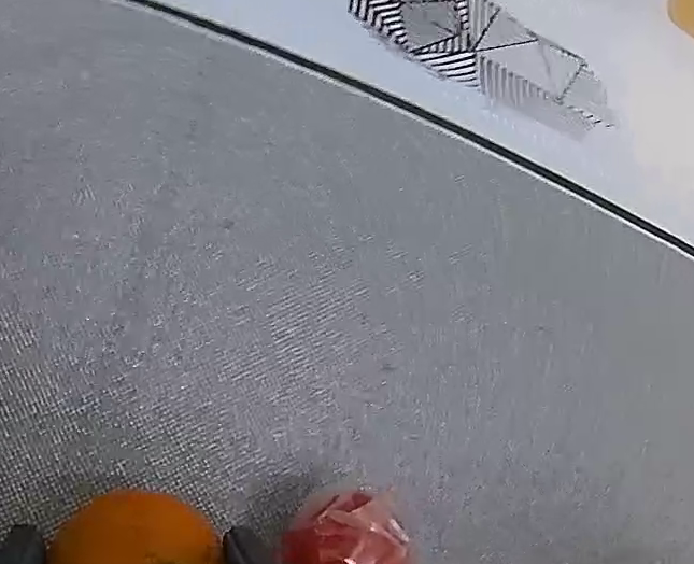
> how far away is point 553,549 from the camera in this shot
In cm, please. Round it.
22 centimetres
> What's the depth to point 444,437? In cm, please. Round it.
22 centimetres
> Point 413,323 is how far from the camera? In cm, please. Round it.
23 centimetres
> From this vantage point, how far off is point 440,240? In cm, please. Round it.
25 centimetres
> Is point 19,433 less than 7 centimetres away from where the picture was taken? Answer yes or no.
No
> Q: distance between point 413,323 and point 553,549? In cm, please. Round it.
8 centimetres
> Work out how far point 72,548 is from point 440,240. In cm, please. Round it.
15 centimetres
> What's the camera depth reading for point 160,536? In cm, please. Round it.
15 centimetres
